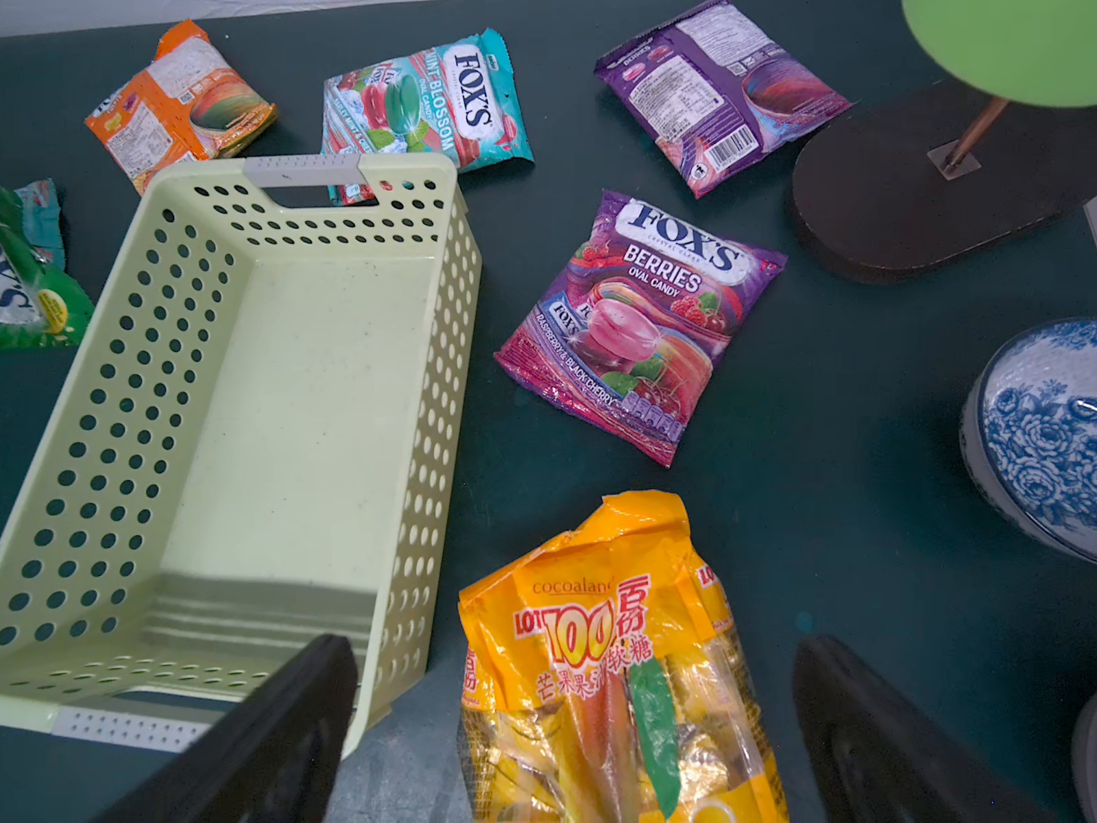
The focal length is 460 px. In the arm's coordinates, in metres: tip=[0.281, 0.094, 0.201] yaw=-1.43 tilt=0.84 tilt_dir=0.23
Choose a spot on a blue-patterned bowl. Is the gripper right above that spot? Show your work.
Blue-patterned bowl: pixel (1087, 404)
Spot straight below the gripper: (595, 627)
Error right in the picture ≈ 0.276 m
Error up in the picture ≈ 0.108 m
Picture right, in the arm's axes = (cos(yaw), sin(yaw)) = (cos(-1.43), sin(-1.43)) = (0.140, -0.990)
Picture up, in the arm's axes = (-sin(yaw), cos(yaw)) = (0.990, 0.140)
Move = error right · picture right + error up · picture up = 0.276 · (0.140, -0.990) + 0.108 · (0.990, 0.140) = (0.146, -0.258) m
Goal = tip + move = (0.281, 0.094) + (0.146, -0.258) = (0.427, -0.164) m
Length of the move = √(0.146² + (-0.258)²) = 0.296 m
Lined up (within 0.02 m)? 0.296 ≥ 0.02, so no
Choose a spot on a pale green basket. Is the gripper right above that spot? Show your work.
Pale green basket: pixel (227, 521)
Spot straight below the gripper: (595, 627)
Error right in the picture ≈ -0.247 m
Error up in the picture ≈ 0.054 m
Picture right, in the arm's axes = (cos(yaw), sin(yaw)) = (cos(-1.43), sin(-1.43)) = (0.140, -0.990)
Picture up, in the arm's axes = (-sin(yaw), cos(yaw)) = (0.990, 0.140)
Move = error right · picture right + error up · picture up = -0.247 · (0.140, -0.990) + 0.054 · (0.990, 0.140) = (0.019, 0.252) m
Goal = tip + move = (0.281, 0.094) + (0.019, 0.252) = (0.300, 0.346) m
Length of the move = √(0.019² + 0.252²) = 0.253 m
Lined up (within 0.02 m)? 0.253 ≥ 0.02, so no
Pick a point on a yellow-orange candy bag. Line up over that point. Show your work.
Yellow-orange candy bag: pixel (612, 715)
Spot straight below the gripper: (595, 627)
Error right in the picture ≈ 0.007 m
Error up in the picture ≈ -0.035 m
Picture right, in the arm's axes = (cos(yaw), sin(yaw)) = (cos(-1.43), sin(-1.43)) = (0.140, -0.990)
Picture up, in the arm's axes = (-sin(yaw), cos(yaw)) = (0.990, 0.140)
Move = error right · picture right + error up · picture up = 0.007 · (0.140, -0.990) + (-0.035) · (0.990, 0.140) = (-0.034, -0.012) m
Goal = tip + move = (0.281, 0.094) + (-0.034, -0.012) = (0.247, 0.082) m
Length of the move = √((-0.034)² + (-0.012)²) = 0.036 m
Already lined up (within 0.02 m)? 0.036 ≥ 0.02, so no
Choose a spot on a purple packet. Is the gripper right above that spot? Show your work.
Purple packet: pixel (712, 87)
Spot straight below the gripper: (595, 627)
Error right in the picture ≈ 0.097 m
Error up in the picture ≈ 0.363 m
Picture right, in the arm's axes = (cos(yaw), sin(yaw)) = (cos(-1.43), sin(-1.43)) = (0.140, -0.990)
Picture up, in the arm's axes = (-sin(yaw), cos(yaw)) = (0.990, 0.140)
Move = error right · picture right + error up · picture up = 0.097 · (0.140, -0.990) + 0.363 · (0.990, 0.140) = (0.373, -0.045) m
Goal = tip + move = (0.281, 0.094) + (0.373, -0.045) = (0.654, 0.049) m
Length of the move = √(0.373² + (-0.045)²) = 0.376 m
Lined up (within 0.02 m)? 0.376 ≥ 0.02, so no
